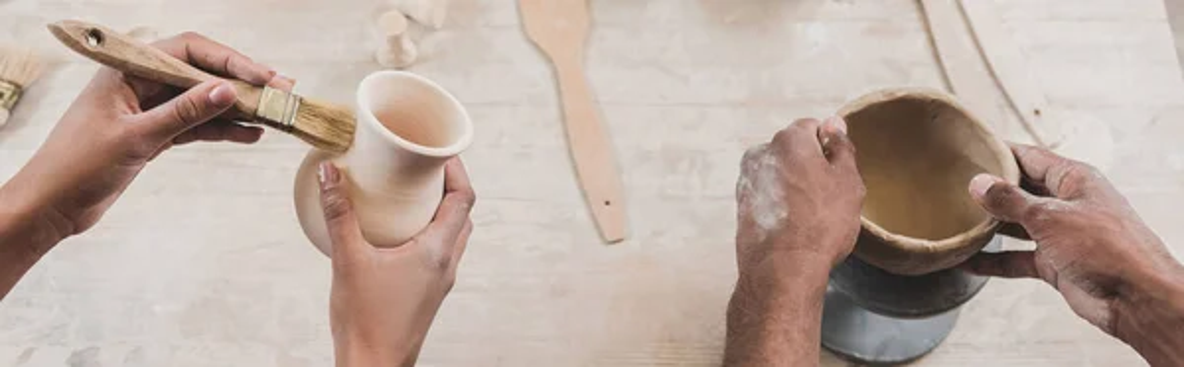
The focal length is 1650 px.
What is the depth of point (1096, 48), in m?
1.44
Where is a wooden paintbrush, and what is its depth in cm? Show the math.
Location: (188, 75)
Opposite edges: (50, 24), (350, 135)
Apparent span = √((350 − 50)² + (135 − 24)²) = 320 px
True span ≈ 19.9 cm
Distance from the camera = focal length × true span / apparent span = 1650 × 19.9 / 320 = 102.6 cm
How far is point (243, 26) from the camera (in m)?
1.42
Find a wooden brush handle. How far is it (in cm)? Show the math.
Location: (145, 60)
Opposite edges: (50, 24), (257, 103)
Apparent span = √((257 − 50)² + (103 − 24)²) = 222 px
True span ≈ 13.5 cm
Distance from the camera = focal length × true span / apparent span = 1650 × 13.5 / 222 = 100.3 cm
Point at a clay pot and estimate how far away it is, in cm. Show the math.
Location: (922, 178)
Opposite edges: (912, 89), (932, 271)
Apparent span = √((932 − 912)² + (271 − 89)²) = 183 px
True span ≈ 13.6 cm
Distance from the camera = focal length × true span / apparent span = 1650 × 13.6 / 183 = 122.6 cm
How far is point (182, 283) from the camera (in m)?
1.31
